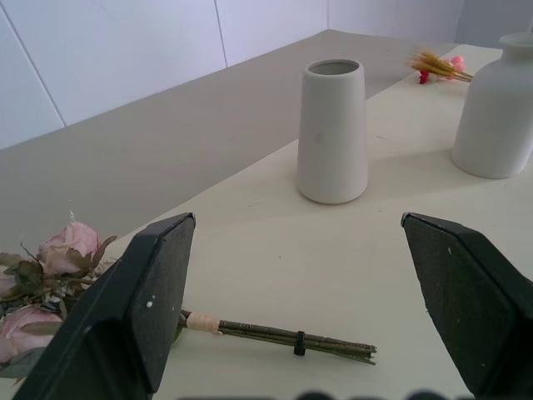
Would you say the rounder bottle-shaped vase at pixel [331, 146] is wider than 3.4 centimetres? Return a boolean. true
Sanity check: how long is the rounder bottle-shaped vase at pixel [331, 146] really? I'd guess 14.3 centimetres.
